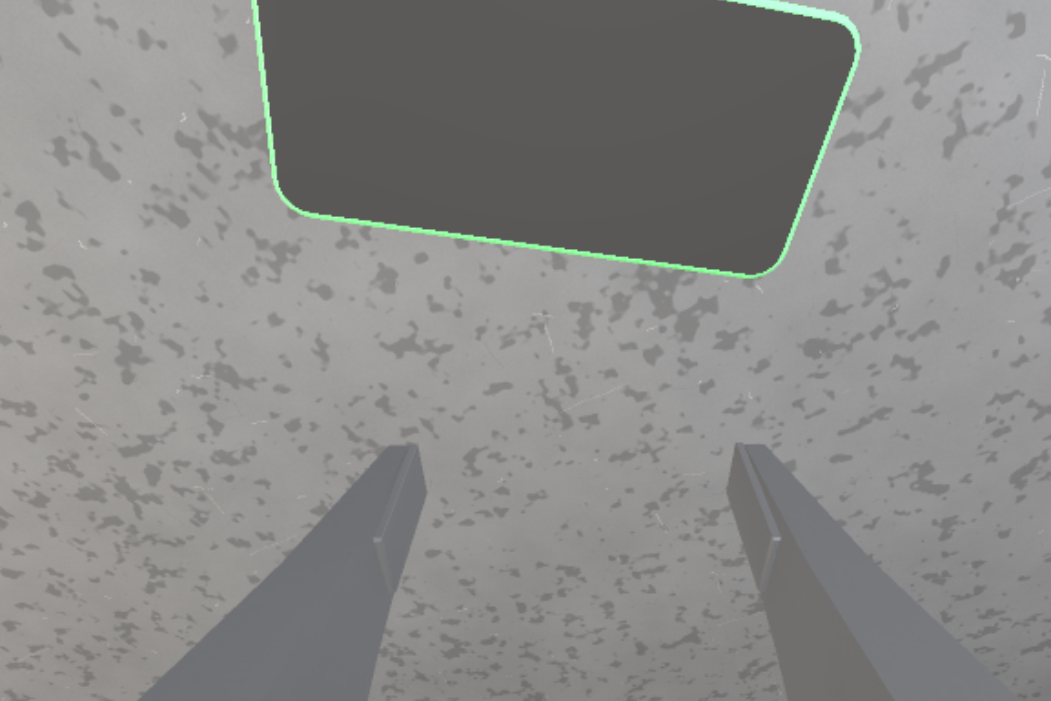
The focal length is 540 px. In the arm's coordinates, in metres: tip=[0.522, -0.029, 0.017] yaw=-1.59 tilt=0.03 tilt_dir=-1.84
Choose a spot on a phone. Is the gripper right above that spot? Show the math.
Phone: at (536, 95)
Spot straight below the gripper: (569, 284)
Offset right in the image ~ -0.009 m
Offset up in the image ~ 0.059 m
Image right, in the arm's axes = (cos(yaw), sin(yaw)) = (cos(-1.59), sin(-1.59)) = (-0.019, -1.000)
Image up, in the arm's axes = (-sin(yaw), cos(yaw)) = (1.000, -0.019)
Move = offset right * image right + offset up * image up = -0.009 * (-0.019, -1.000) + 0.059 * (1.000, -0.019) = (0.059, 0.008) m
Target = tip + move = (0.522, -0.029) + (0.059, 0.008) = (0.581, -0.021) m
Length of the move = sqrt(0.059**2 + 0.008**2) = 0.060 m
Lined up (within 0.02 m)? 0.060 >= 0.02, so no
